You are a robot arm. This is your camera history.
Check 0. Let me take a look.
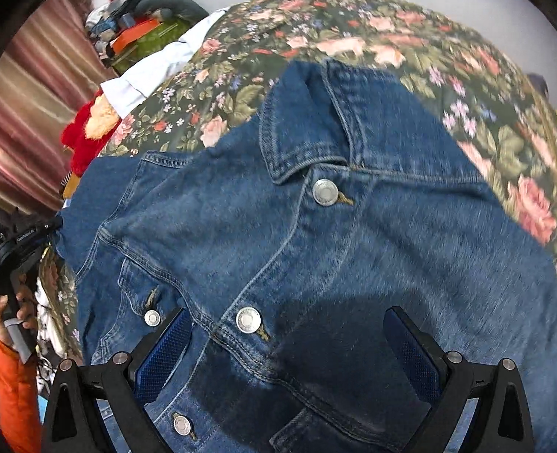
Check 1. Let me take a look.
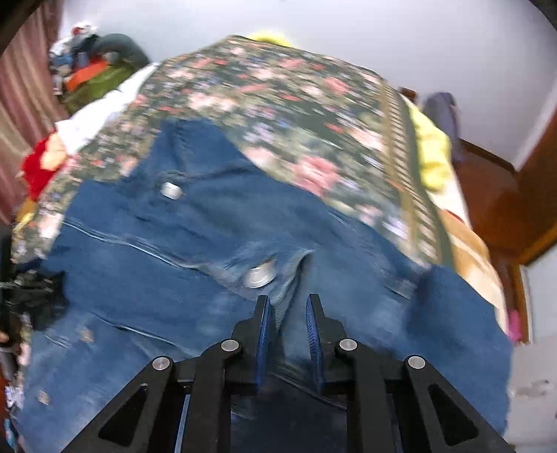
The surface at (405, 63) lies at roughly 0.933 meters from the camera.
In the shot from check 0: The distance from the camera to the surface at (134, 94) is 0.391 meters.
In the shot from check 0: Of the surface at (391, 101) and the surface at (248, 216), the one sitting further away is the surface at (248, 216).
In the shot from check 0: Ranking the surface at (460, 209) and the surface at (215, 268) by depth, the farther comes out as the surface at (215, 268).
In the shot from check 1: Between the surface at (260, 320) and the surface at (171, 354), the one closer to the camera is the surface at (260, 320).
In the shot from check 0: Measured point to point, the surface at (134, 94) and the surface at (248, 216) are 0.490 meters apart.
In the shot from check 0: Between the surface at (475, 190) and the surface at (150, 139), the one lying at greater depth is the surface at (150, 139).
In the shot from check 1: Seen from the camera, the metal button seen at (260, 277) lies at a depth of 0.155 meters.
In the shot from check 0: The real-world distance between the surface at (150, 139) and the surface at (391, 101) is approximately 0.309 meters.
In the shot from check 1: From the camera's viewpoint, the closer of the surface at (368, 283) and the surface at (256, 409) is the surface at (256, 409).
